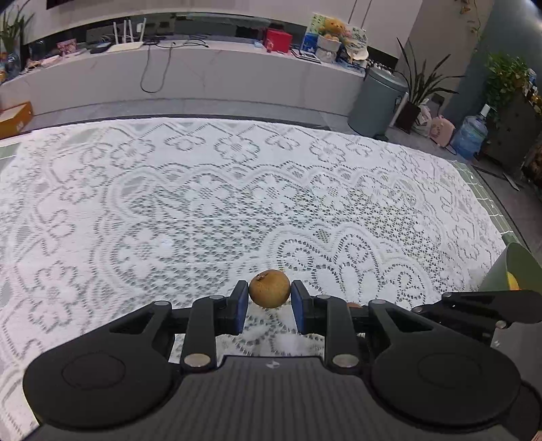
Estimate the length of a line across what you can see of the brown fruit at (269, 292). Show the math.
Actual span ~ 2.3 cm
Opposite edges: (269, 269), (269, 307)
Apparent span = 307 - 269 = 38 px
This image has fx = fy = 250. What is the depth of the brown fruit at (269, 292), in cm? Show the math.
Depth = focal length * actual span / apparent span = 250 * 2.3 / 38 = 15.1 cm
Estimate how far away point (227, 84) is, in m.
1.21
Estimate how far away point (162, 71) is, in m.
1.05
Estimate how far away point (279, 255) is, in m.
0.23
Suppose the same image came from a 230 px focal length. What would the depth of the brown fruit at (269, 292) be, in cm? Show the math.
Depth = focal length * actual span / apparent span = 230 * 2.3 / 38 = 13.9 cm
